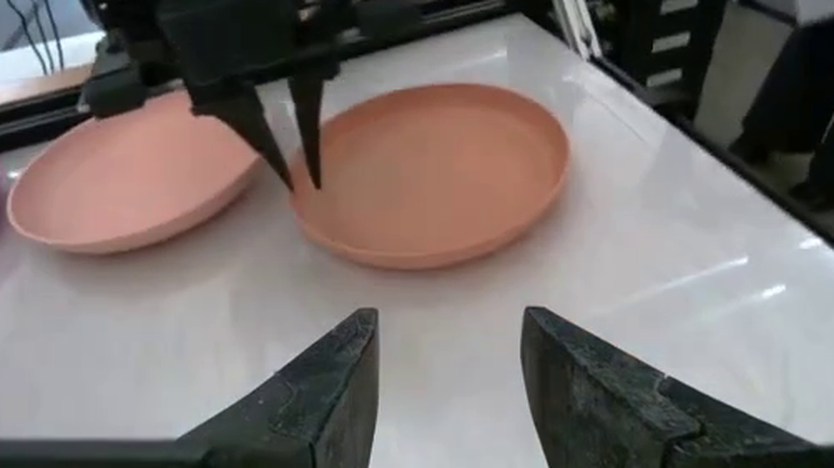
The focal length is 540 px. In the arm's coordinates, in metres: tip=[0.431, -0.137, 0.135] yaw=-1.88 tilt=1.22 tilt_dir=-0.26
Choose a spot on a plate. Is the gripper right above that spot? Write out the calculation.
Plate: at (434, 168)
Spot straight below the gripper: below the picture
Error right in the picture ≈ -0.006 m
Error up in the picture ≈ 0.247 m
Picture right, in the arm's axes = (cos(yaw), sin(yaw)) = (cos(-1.88), sin(-1.88)) = (-0.304, -0.953)
Picture up, in the arm's axes = (-sin(yaw), cos(yaw)) = (0.953, -0.304)
Move = error right * picture right + error up * picture up = -0.006 * (-0.304, -0.953) + 0.247 * (0.953, -0.304) = (0.237, -0.069) m
Goal = tip + move = (0.431, -0.137) + (0.237, -0.069) = (0.668, -0.206) m
Length of the move = sqrt(0.237^2 + (-0.069)^2) = 0.247 m
Lined up (within 0.02 m)? 0.247 >= 0.02, so no
